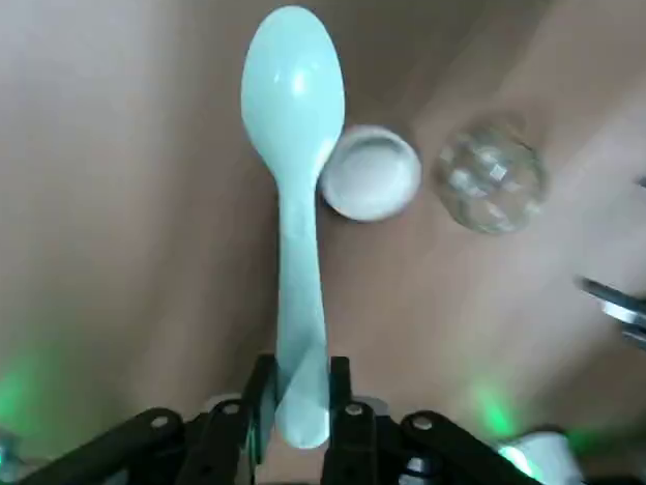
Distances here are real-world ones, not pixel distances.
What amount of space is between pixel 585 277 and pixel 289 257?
0.51 meters

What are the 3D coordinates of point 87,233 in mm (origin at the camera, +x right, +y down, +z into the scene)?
(-208, -8, 354)

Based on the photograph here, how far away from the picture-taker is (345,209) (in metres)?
0.37

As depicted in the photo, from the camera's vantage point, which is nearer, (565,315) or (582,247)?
(582,247)

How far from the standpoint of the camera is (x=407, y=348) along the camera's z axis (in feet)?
1.78

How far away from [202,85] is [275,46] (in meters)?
0.15

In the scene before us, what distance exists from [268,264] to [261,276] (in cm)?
1.7

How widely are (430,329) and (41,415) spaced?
1.643 ft

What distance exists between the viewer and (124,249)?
14.59 inches

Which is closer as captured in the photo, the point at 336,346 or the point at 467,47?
the point at 467,47

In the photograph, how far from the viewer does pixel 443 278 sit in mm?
470

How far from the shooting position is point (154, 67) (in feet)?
0.93

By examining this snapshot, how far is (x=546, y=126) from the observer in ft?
1.21

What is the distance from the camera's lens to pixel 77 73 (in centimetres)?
27.8

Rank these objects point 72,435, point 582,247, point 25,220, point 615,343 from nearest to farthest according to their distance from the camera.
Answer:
point 25,220 → point 582,247 → point 72,435 → point 615,343

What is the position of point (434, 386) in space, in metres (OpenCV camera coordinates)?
(0.173, 0.223, 0.619)

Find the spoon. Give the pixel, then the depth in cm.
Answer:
(300, 230), 15.2 cm

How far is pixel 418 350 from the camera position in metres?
0.55
